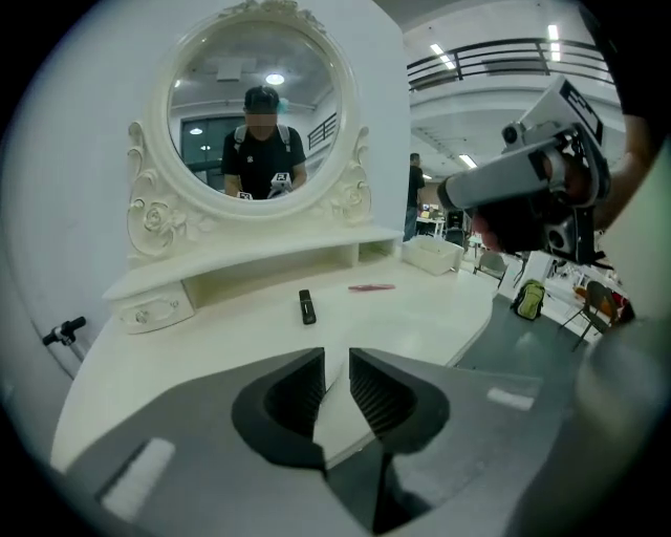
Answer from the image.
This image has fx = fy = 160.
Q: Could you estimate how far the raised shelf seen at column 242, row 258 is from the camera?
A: It's roughly 26.3 centimeters from the lens.
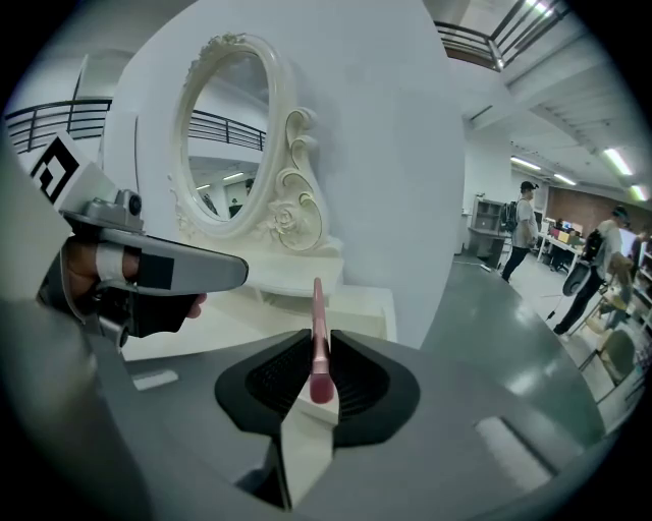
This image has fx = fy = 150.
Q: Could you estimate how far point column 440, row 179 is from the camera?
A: It's roughly 26.8 centimeters from the lens.
